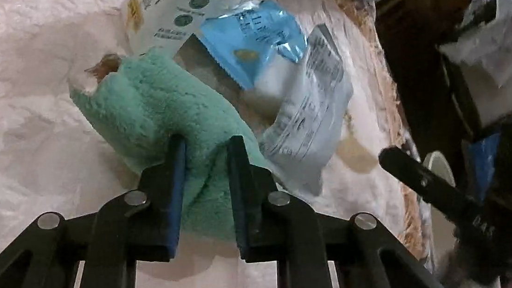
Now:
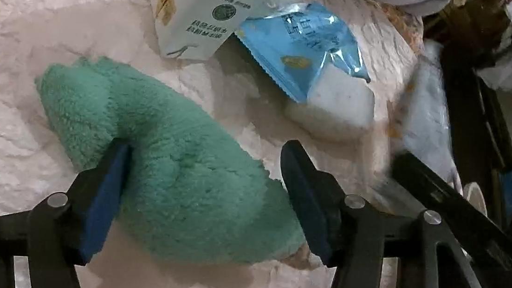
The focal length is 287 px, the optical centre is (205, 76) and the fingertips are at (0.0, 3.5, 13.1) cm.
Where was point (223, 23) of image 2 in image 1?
[184, 28]
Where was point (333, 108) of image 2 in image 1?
[278, 92]
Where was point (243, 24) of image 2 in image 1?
[203, 24]
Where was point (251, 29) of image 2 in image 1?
[209, 28]
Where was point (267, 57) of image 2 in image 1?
[221, 52]
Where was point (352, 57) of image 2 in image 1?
[298, 47]
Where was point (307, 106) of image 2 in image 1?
[255, 92]
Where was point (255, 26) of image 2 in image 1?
[212, 25]
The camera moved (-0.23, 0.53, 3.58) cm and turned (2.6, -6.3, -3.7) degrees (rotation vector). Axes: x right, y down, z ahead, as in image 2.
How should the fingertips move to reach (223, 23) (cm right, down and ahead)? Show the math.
Match in image 1: (184, 28)
Lens distortion: small
Corrected for the turn = (184, 28) rotated by (-2.6, 6.3, 3.7) degrees = (218, 41)
Shift in y = 41 - 23 = 18 px
Pixels from centre = 41 - 76 = -35 px
Depth = (focal length * move down - pixels from centre * move ahead) / shift = (287 * 0.53 - (-35) * 3.58) / 18 = (152.11 - (-125.3)) / 18 = 277.41 / 18 = 15.4 cm
Right of the camera = (x - centre x) * depth / focal length = (223 - 205) * 15.4 / 287 = 1.0 cm
Down from the camera = (y - centre y) * depth / focal length = (23 - 76) * 15.4 / 287 = -2.8 cm
From the fingertips = (right, down, depth) - fingertips = (1.0, -2.8, 15.4) - (0.0, 3.5, 13.1) = (1.0, -6.3, 2.3) cm
Is that point where the fingertips would close? no
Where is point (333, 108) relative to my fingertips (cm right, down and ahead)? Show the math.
Match in image 1: (278, 92)
Lens distortion: too large to triangulate
Depth: about 15.7 cm
Right of the camera: about 7.6 cm
Down from the camera: about 1.9 cm
From the fingertips = (right, down, depth) - fingertips = (7.6, 1.9, 15.7) - (0.0, 3.5, 13.1) = (7.6, -1.6, 2.6) cm
Is that point where the fingertips would close? no
